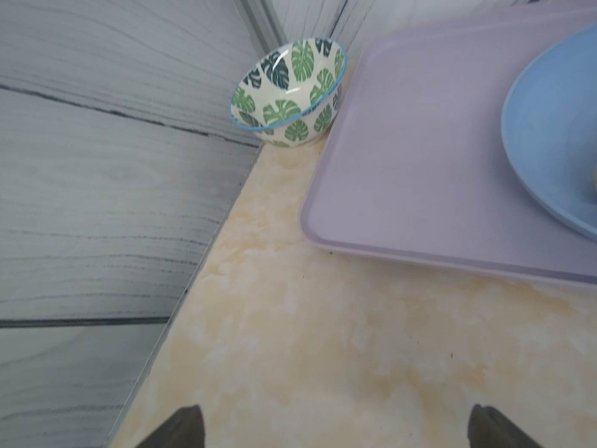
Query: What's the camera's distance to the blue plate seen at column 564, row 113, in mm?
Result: About 197 mm.
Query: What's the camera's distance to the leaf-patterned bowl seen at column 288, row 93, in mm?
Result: About 359 mm.
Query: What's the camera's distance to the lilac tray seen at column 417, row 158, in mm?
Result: About 236 mm.
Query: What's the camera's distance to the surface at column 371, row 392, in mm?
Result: About 166 mm.
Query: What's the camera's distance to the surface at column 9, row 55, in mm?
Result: About 240 mm.
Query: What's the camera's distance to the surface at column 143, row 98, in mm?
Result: About 315 mm.
